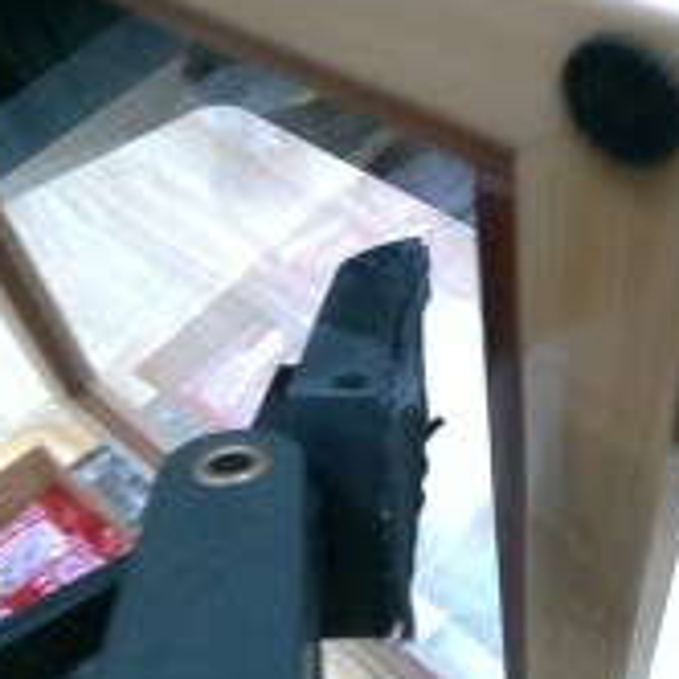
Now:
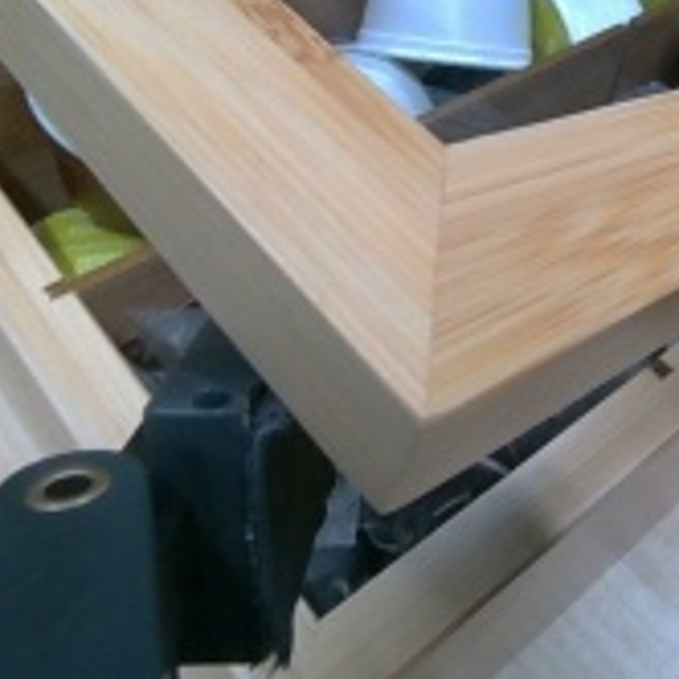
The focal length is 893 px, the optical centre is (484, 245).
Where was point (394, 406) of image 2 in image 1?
moved
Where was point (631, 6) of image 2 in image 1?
out of view
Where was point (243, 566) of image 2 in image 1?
on the gripper
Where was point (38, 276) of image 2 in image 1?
out of view
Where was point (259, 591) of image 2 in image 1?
on the gripper
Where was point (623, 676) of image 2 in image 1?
out of view
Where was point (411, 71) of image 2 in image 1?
out of view
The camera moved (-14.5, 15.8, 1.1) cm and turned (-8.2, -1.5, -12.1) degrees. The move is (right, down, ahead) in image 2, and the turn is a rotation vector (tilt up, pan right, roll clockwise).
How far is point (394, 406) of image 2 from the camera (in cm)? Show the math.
Same point in image 1: it moved, so can't triangulate
Estimated depth ~ 6.5 cm
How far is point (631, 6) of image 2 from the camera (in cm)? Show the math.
Same point in image 1: out of view, so can't triangulate
Estimated depth ~ 24.2 cm
